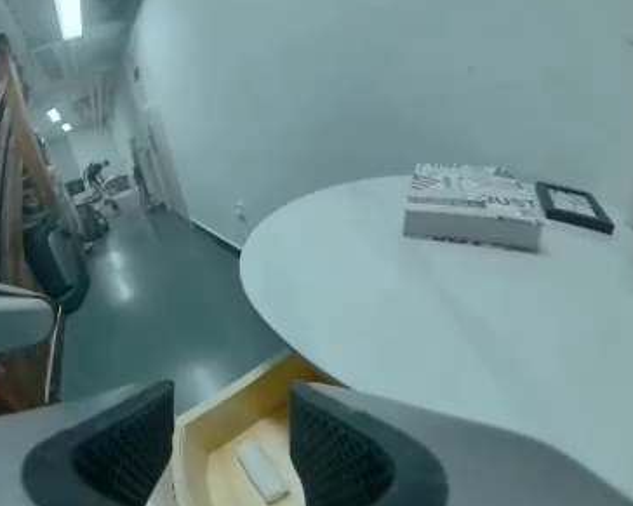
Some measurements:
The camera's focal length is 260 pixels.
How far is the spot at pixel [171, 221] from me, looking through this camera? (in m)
2.76
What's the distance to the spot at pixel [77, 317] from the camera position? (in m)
1.24
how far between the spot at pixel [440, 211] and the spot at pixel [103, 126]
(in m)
4.68
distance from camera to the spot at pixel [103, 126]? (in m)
2.94
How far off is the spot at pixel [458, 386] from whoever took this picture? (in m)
0.17
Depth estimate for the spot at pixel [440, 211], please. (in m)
0.32
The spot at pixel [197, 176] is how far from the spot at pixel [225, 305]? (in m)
1.13
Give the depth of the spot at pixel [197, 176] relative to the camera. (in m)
1.90
